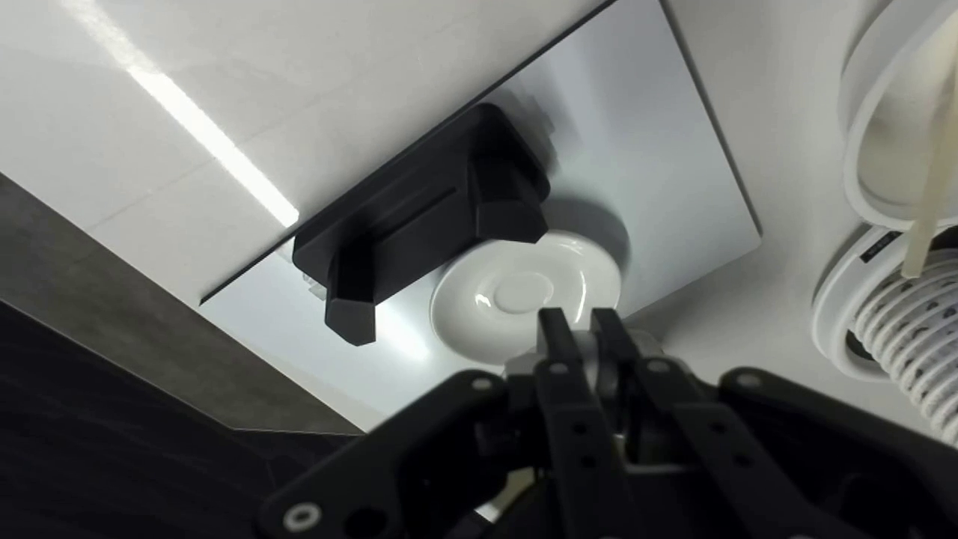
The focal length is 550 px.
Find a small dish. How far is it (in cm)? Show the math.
Location: (510, 278)
Edge pixels: (433, 329), (608, 253)
Size in the image = sqrt((608 - 433)**2 + (329 - 253)**2) = 191 px
Physical size ~ 11.6 cm
Depth = focal length * physical size / size in the image = 550 * 11.6 / 191 = 33.4 cm
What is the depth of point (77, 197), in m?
0.27
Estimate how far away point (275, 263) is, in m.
0.31
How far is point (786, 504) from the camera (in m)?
0.08
